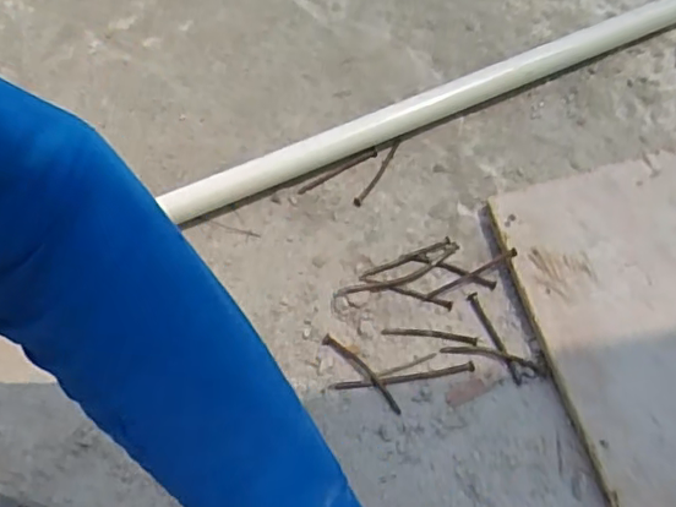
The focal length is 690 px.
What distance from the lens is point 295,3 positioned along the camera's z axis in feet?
2.274

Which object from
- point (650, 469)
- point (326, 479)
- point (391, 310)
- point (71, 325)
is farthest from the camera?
point (391, 310)

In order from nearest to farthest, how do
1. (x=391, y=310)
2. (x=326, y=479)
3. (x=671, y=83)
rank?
(x=326, y=479)
(x=391, y=310)
(x=671, y=83)

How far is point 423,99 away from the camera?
0.585 metres

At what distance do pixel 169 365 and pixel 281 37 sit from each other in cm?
48.9

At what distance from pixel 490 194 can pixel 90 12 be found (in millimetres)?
425

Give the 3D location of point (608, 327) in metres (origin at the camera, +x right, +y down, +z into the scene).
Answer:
(0.188, 0.052, 0.483)

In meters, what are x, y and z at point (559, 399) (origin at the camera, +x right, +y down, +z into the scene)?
(0.153, 0.101, 0.479)

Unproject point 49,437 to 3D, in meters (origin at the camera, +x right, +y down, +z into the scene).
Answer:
(-0.205, 0.131, 0.491)

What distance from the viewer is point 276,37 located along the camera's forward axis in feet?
2.201

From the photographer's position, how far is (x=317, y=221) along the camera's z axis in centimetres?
55.6

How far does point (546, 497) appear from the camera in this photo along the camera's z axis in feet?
1.466

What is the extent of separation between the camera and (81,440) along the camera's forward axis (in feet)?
1.602

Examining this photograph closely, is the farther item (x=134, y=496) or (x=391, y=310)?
(x=391, y=310)

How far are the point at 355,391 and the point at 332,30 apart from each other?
363 millimetres

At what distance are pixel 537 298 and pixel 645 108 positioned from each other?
0.222 m

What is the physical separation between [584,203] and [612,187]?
2.7 cm

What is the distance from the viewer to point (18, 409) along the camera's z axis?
0.501 m

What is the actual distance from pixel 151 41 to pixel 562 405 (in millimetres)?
485

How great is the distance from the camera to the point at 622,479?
435 mm

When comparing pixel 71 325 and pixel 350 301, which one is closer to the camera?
pixel 71 325

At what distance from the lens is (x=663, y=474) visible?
1.428 feet

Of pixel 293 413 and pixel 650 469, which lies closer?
pixel 293 413
